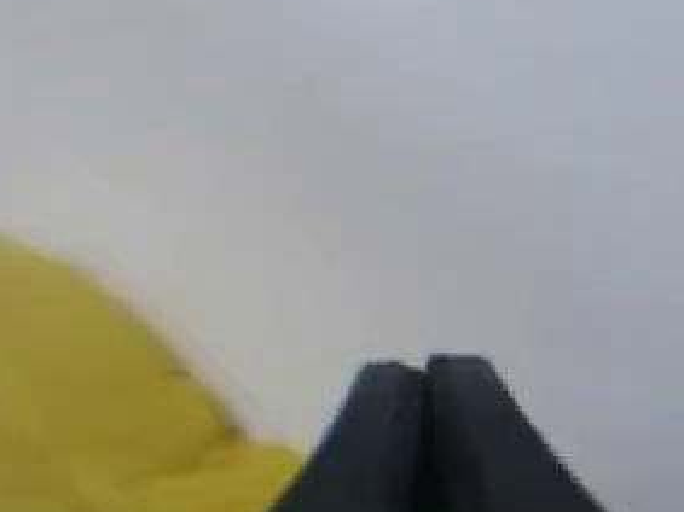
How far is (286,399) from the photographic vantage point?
0.707 ft

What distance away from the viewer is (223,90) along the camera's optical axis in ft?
0.652

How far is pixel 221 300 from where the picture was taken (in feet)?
0.710

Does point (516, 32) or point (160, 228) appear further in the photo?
point (160, 228)

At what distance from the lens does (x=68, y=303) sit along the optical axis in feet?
0.709

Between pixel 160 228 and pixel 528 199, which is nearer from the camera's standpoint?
pixel 528 199

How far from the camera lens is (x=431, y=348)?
0.635 ft

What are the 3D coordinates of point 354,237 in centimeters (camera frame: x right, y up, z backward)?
(0.2, 0.3, -19.4)

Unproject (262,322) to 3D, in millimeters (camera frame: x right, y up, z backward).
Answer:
(-14, -12, -212)

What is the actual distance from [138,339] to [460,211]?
0.070 meters

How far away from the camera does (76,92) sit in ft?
0.717

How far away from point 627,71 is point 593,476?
65mm

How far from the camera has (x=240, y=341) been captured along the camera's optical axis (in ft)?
0.713

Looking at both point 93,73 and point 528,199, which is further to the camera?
point 93,73

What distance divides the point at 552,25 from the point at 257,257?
72 millimetres

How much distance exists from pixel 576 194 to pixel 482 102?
19 mm

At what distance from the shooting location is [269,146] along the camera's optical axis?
19.7 cm

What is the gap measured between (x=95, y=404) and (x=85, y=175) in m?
0.046

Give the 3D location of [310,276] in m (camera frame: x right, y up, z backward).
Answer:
(-0.005, -0.003, -0.202)

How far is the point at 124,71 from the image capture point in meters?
0.210
